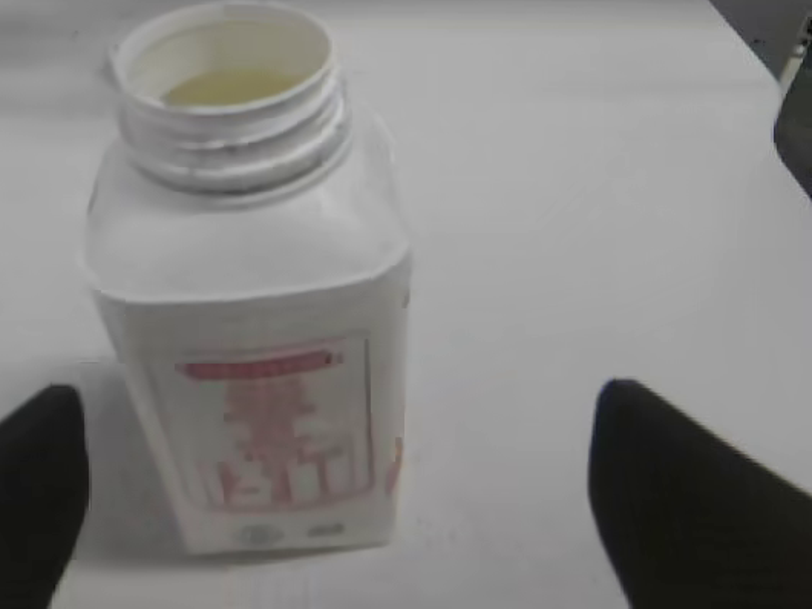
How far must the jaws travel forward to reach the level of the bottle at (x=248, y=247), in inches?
0.8
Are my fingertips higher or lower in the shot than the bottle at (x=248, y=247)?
Lower
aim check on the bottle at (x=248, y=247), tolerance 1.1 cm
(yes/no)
No
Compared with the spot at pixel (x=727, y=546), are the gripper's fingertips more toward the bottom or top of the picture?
Top
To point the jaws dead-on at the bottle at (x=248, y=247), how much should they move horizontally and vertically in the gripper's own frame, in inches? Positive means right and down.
(-0.6, -0.8)
